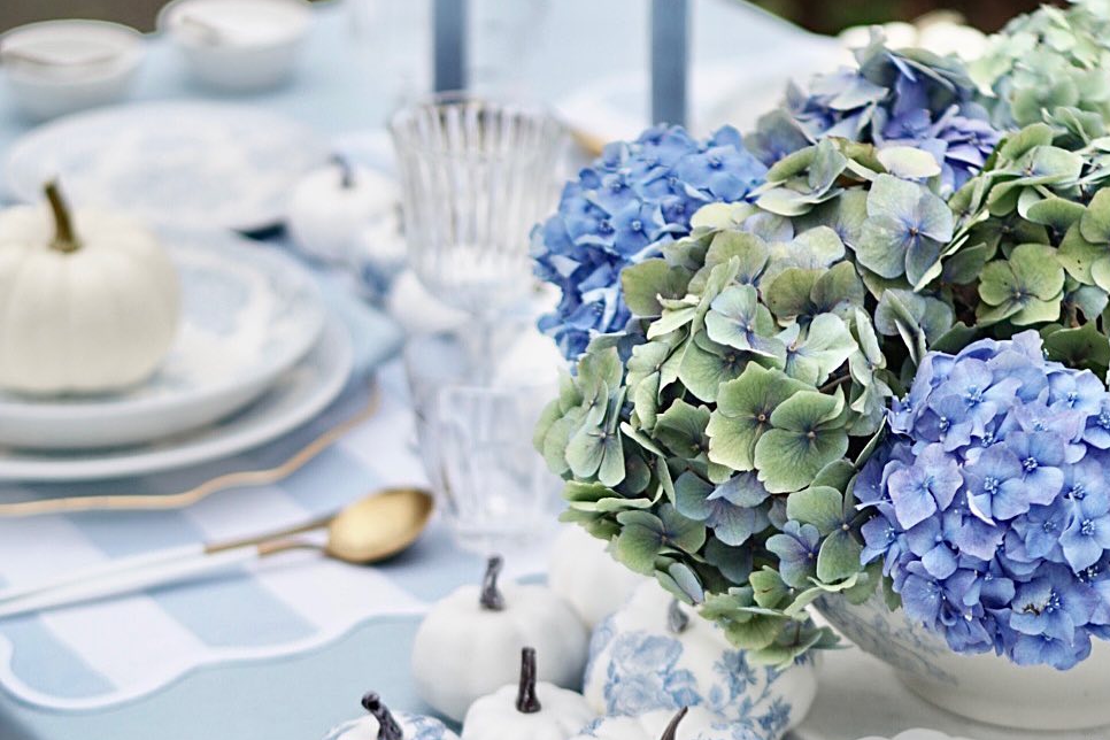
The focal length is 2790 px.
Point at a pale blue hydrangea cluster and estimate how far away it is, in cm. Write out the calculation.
Location: (1008, 501)
Edge pixels: (983, 340), (1035, 663)
Span in the image = √((1035 − 983)² + (663 − 340)²) = 327 px
Real span ≈ 12.4 cm
Distance from the camera = focal length × real span ÷ span in the image = 2790 × 12.4 ÷ 327 = 105.8 cm
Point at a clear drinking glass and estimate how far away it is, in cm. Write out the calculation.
Location: (477, 200)
Edge pixels: (477, 98), (484, 379)
Span in the image = √((484 − 477)² + (379 − 98)²) = 281 px
Real span ≈ 15.1 cm
Distance from the camera = focal length × real span ÷ span in the image = 2790 × 15.1 ÷ 281 = 149.9 cm
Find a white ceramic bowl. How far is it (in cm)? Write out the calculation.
Location: (237, 35)
Edge pixels: (156, 27), (301, 40)
Span in the image = √((301 − 156)² + (40 − 27)²) = 146 px
Real span ≈ 10.6 cm
Distance from the camera = focal length × real span ÷ span in the image = 2790 × 10.6 ÷ 146 = 202.6 cm
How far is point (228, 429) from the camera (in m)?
1.50
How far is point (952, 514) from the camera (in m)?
1.05
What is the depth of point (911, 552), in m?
1.06
